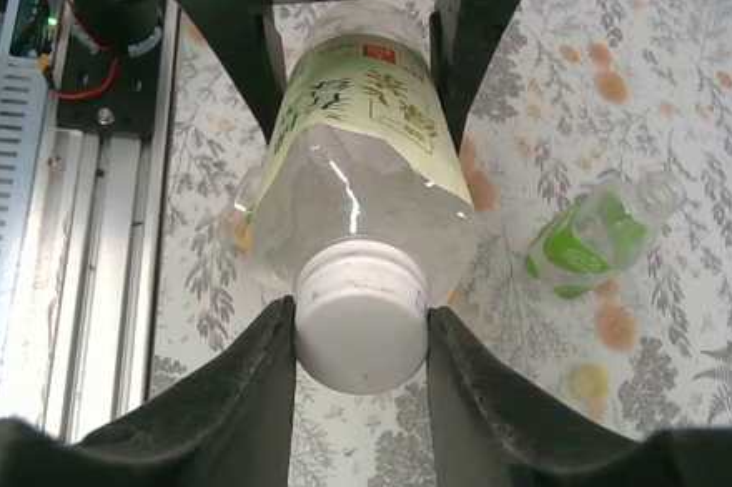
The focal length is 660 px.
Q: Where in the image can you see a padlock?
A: Not in view
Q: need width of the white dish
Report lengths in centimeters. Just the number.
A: No white dish visible
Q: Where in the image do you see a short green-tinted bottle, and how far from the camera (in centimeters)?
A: [593, 240], 46.5 cm
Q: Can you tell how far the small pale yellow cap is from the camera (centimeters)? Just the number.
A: 54.0
